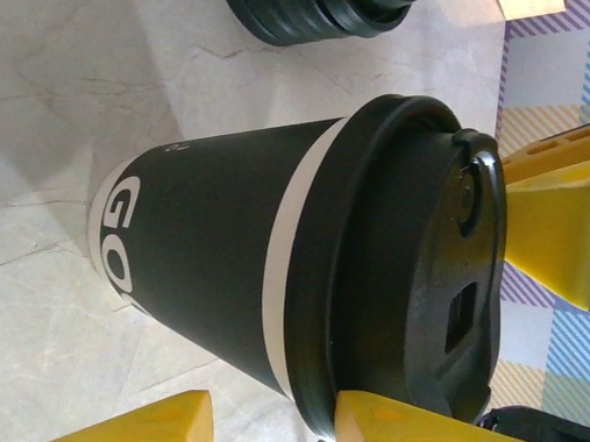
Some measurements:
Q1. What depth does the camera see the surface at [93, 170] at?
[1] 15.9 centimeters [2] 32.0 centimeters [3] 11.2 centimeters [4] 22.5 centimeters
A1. [1]

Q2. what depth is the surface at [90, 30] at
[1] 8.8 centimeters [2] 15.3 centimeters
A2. [2]

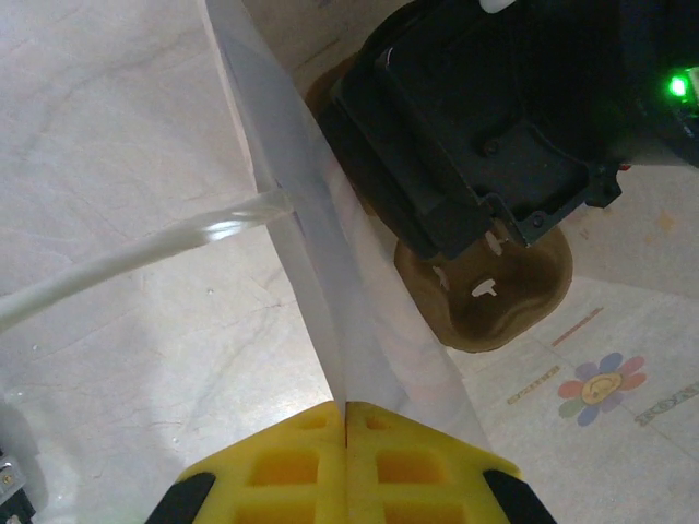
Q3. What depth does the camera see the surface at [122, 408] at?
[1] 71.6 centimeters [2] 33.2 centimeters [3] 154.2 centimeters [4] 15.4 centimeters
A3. [2]

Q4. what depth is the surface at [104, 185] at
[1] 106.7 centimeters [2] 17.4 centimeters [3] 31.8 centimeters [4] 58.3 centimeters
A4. [3]

